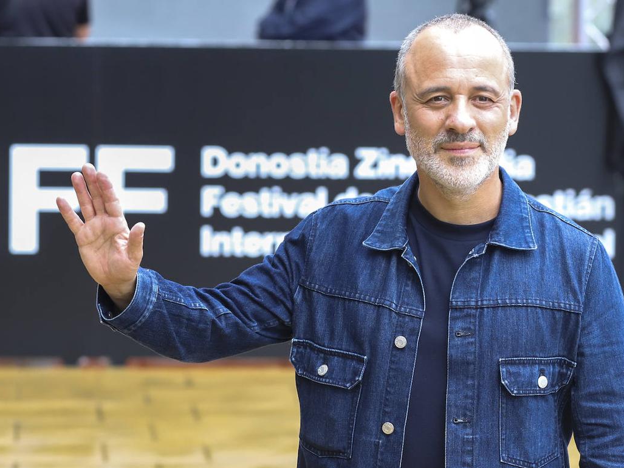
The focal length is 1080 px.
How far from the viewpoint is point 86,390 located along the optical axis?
5.62 m

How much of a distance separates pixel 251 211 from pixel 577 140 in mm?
1805

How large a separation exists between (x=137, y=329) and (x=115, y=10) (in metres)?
8.05

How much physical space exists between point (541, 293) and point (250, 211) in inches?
149

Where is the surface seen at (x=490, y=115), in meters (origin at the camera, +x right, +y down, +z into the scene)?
(0.34, -0.23, 2.08)

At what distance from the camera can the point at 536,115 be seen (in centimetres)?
584

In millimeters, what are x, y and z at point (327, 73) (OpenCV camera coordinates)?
(82, -864, 5832)

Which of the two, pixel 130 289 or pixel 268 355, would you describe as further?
pixel 268 355

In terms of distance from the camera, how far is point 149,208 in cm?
574

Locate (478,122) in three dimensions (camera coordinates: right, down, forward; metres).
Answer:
(0.32, -0.21, 2.07)

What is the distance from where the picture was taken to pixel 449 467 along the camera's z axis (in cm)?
203

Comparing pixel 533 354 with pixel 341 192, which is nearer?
pixel 533 354

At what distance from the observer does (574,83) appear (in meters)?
5.85

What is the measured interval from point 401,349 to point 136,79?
3.99 meters

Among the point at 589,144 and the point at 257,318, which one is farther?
the point at 589,144

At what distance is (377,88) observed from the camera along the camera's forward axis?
19.1 feet

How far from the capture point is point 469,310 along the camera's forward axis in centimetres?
206

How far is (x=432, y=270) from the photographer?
2.12 metres

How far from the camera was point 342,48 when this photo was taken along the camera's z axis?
5820mm

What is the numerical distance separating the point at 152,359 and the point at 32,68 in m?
1.71

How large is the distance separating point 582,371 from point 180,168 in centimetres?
394
